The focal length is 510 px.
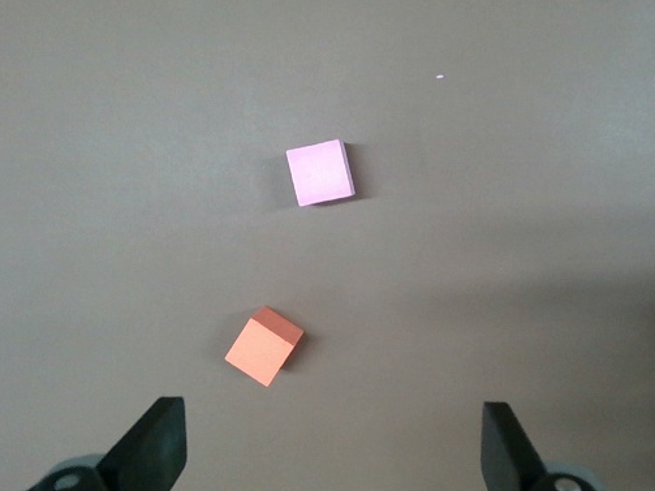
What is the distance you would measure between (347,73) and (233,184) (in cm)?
19.1

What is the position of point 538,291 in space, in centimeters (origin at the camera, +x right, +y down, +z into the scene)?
(25.6, 5.5, 59.5)

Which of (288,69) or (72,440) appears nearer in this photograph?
(288,69)

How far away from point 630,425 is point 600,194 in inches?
11.47

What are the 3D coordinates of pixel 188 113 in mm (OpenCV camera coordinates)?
(-168, -160, 622)

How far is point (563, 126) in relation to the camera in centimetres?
56.8

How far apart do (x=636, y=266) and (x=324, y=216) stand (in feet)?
1.246

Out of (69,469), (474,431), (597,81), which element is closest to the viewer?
(69,469)

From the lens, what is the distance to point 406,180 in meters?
0.599

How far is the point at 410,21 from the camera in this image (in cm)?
57.6

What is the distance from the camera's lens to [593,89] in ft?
1.834

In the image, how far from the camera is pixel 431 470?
2.100 ft

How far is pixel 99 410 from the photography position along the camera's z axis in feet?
2.249

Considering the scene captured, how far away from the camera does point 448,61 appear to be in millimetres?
576

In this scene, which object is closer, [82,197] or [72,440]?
[82,197]

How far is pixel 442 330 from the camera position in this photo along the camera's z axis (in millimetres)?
616

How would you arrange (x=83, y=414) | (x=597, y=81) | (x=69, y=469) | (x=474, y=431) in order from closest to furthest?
(x=69, y=469)
(x=597, y=81)
(x=474, y=431)
(x=83, y=414)

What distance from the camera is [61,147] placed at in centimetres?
64.7

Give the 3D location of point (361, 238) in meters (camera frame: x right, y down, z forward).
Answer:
(0.042, -0.008, 0.614)

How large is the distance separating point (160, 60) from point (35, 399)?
0.469m

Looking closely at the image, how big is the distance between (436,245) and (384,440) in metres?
0.259

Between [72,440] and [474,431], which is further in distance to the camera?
[72,440]

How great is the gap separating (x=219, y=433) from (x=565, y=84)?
60.9 cm
